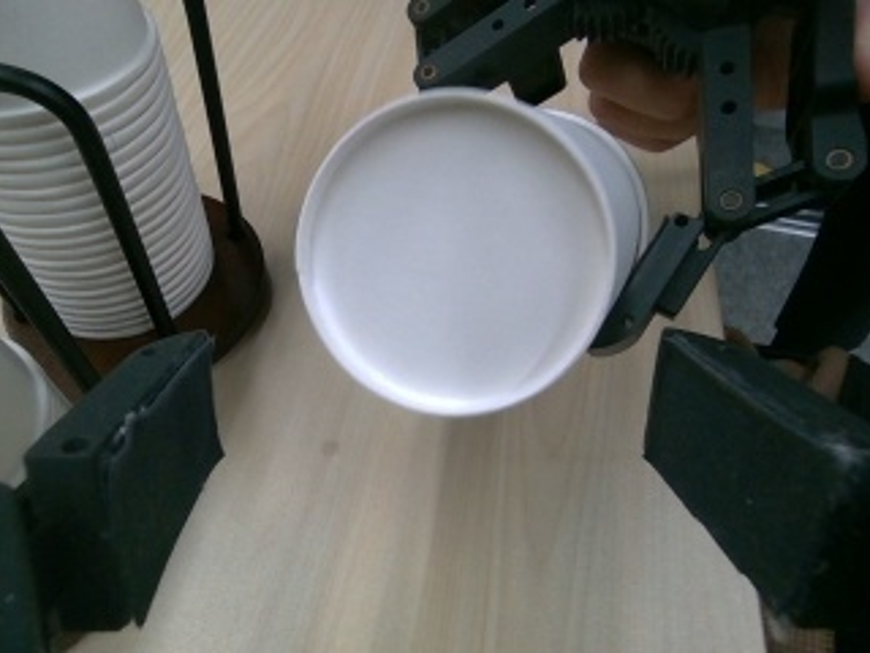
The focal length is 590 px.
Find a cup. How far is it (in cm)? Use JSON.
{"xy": [474, 219], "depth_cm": 9.8}
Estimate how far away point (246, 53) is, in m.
0.38
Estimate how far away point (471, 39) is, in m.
0.17
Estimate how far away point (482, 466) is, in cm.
21.6
